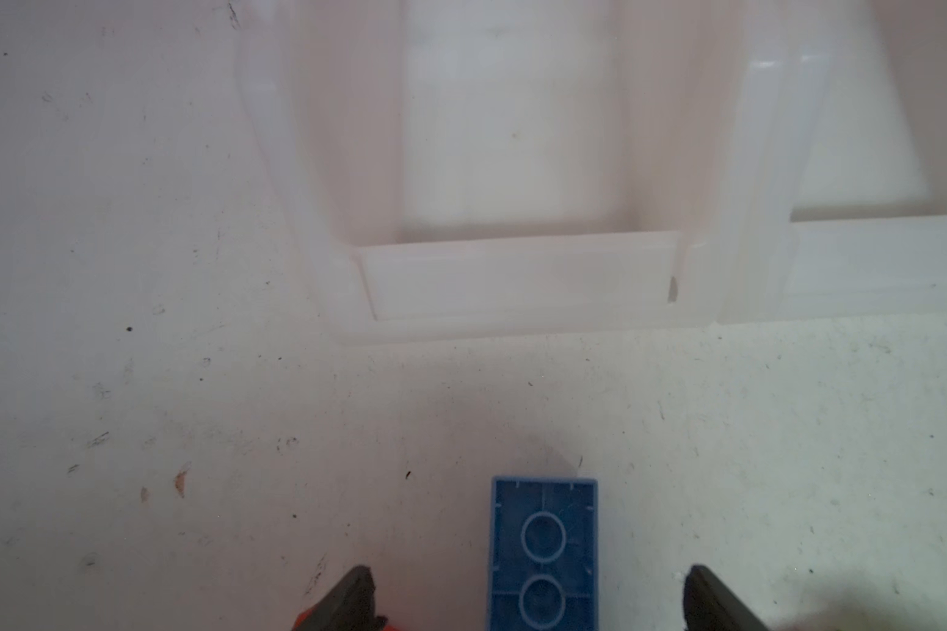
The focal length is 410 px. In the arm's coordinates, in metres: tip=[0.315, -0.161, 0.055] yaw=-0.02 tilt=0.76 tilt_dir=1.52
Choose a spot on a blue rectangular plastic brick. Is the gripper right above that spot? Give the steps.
Blue rectangular plastic brick: pixel (543, 550)
Spot straight below the gripper: (522, 573)
Offset right in the image ≈ 0.006 m
Offset up in the image ≈ 0.006 m
Image right, in the arm's axes = (cos(yaw), sin(yaw)) = (cos(-0.02), sin(-0.02)) = (1.000, -0.020)
Image up, in the arm's axes = (-sin(yaw), cos(yaw)) = (0.020, 1.000)
Move = offset right × image right + offset up × image up = 0.006 × (1.000, -0.020) + 0.006 × (0.020, 1.000) = (0.006, 0.006) m
Goal = tip + move = (0.315, -0.161) + (0.006, 0.006) = (0.321, -0.155) m
Length of the move = √(0.006² + 0.006²) = 0.008 m
Lined up (within 0.02 m)? 0.008 < 0.02, so yes
